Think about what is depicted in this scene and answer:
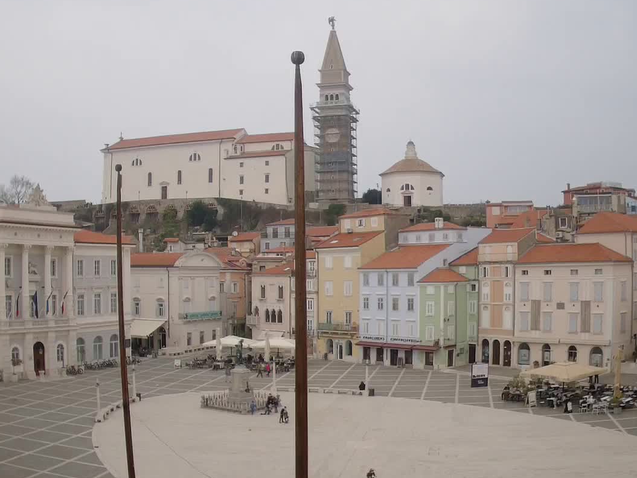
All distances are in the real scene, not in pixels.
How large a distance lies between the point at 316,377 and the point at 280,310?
639 inches

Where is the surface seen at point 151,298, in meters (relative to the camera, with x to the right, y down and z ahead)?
(-16.02, 5.72, 65.99)

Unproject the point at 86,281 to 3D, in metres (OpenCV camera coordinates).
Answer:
(-18.52, 3.43, 54.83)

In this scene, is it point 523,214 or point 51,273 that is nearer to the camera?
point 51,273

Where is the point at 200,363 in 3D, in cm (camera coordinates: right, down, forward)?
(-938, 987, 5504)

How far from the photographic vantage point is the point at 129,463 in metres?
19.1

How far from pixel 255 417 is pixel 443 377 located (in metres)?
18.6

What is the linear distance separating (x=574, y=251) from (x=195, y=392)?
29370 millimetres

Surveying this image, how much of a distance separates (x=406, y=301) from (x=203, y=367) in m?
17.1

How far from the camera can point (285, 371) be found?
53215mm

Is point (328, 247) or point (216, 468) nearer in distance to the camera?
point (216, 468)

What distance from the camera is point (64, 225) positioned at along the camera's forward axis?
5208 cm

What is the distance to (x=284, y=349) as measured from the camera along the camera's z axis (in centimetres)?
5713

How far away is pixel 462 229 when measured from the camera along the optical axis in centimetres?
6149

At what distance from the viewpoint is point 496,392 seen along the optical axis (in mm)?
44620

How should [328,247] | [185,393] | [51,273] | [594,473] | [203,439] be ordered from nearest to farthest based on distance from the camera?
1. [594,473]
2. [203,439]
3. [185,393]
4. [51,273]
5. [328,247]

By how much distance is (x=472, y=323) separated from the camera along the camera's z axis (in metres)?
57.7

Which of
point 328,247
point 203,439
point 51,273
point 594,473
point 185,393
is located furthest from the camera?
point 328,247

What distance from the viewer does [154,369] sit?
54.1 meters

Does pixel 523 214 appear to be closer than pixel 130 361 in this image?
No

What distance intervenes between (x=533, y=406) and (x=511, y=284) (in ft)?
54.6

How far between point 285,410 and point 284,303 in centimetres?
3038

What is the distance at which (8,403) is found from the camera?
39381mm
